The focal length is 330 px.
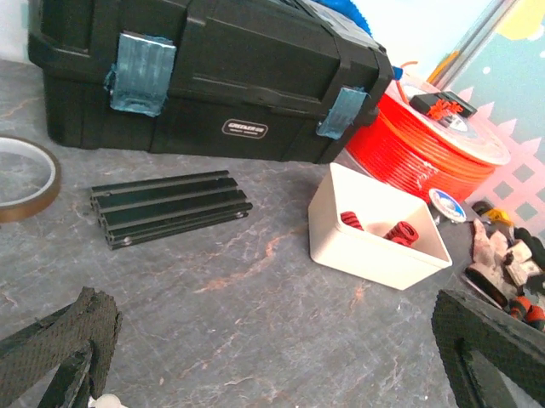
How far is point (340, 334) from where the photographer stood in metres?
0.332

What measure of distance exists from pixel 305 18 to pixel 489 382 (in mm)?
388

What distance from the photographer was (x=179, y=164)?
1.293 feet

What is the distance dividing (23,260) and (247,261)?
0.185 metres

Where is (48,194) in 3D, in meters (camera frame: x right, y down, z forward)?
(-0.205, -0.018, 0.280)

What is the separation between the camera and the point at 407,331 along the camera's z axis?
37.6 centimetres

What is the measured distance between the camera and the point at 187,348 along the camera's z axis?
0.258 metres

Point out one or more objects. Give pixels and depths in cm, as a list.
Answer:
- red springs (400, 232): 40.6 cm

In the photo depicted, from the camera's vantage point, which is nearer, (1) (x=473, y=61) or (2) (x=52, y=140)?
(2) (x=52, y=140)

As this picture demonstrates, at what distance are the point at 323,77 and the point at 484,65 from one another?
55.6 centimetres

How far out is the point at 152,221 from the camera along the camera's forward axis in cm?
30.3

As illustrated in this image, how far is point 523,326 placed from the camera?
0.237 feet

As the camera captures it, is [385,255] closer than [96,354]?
No

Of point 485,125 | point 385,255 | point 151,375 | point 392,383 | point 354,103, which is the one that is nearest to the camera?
point 151,375

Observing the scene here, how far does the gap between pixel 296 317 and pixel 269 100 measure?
0.767ft

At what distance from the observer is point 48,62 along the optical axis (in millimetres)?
257

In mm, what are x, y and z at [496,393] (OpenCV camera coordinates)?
(50, 43, 82)

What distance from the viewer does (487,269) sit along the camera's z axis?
0.514 meters
